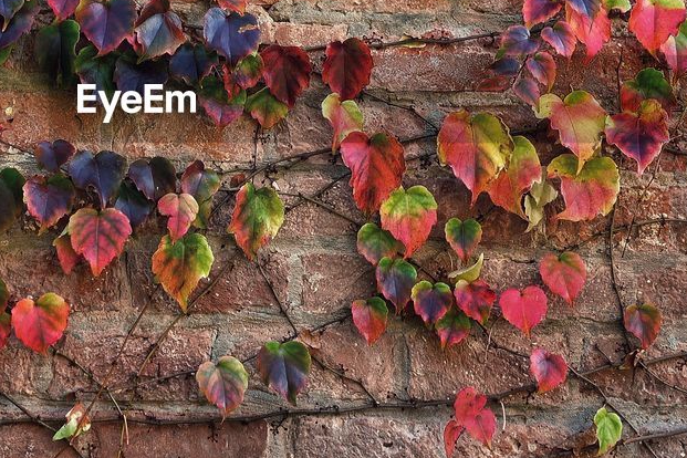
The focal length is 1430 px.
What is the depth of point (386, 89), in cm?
174.5
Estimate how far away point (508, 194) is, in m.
1.698
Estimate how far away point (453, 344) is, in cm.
169.8
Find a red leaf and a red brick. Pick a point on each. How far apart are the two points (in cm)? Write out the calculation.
Red leaf: pixel (474, 148), depth: about 168.2 cm
Red brick: pixel (181, 453), depth: about 166.6 cm
Difference across the image: about 49.3 cm
Depth difference = 168.2 - 166.6 = 1.6 cm
Straight-line distance = sqrt(difference across the image^2 + depth difference^2) = sqrt(49.3^2 + 1.6^2) = 49.3 cm
